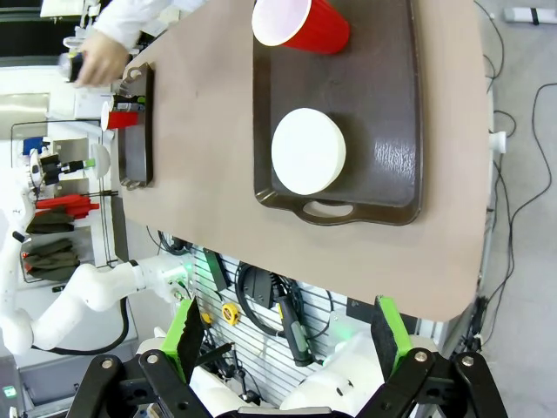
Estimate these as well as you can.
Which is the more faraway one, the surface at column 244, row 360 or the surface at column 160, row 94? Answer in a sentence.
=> Depth comparison of the surface at column 244, row 360 and the surface at column 160, row 94: the farther is the surface at column 244, row 360.
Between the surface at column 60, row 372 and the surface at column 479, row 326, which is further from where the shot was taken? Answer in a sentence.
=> Comparing how far the surface at column 479, row 326 and the surface at column 60, row 372 are from the camera, the farther is the surface at column 60, row 372.
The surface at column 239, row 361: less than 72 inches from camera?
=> yes
